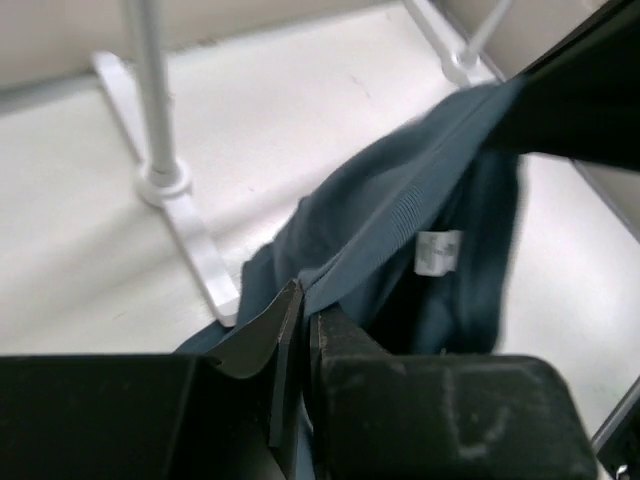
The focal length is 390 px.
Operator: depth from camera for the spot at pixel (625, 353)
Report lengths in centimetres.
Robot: Approximately 54.1cm.
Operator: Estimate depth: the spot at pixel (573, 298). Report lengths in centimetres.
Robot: Looks like 55.4cm.
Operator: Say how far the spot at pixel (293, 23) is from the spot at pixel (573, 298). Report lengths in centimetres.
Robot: The distance is about 59.5cm.
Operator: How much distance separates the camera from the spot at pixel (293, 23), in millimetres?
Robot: Approximately 620mm.
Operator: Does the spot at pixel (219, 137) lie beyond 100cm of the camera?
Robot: no
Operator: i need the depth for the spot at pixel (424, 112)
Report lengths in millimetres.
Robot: Somewhere near 613mm.
